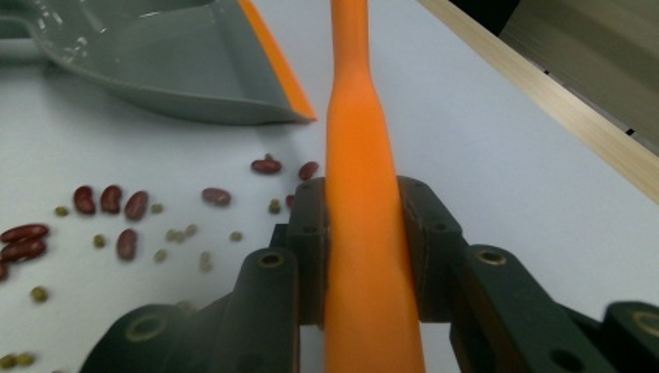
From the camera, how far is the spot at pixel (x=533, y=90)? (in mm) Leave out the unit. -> 333
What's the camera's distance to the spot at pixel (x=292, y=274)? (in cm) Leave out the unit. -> 6.7
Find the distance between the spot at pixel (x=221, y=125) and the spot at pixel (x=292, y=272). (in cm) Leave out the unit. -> 15.9
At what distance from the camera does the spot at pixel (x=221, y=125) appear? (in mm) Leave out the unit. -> 204
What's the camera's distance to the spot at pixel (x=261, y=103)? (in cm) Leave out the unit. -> 19.1
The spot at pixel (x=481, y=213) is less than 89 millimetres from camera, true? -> No
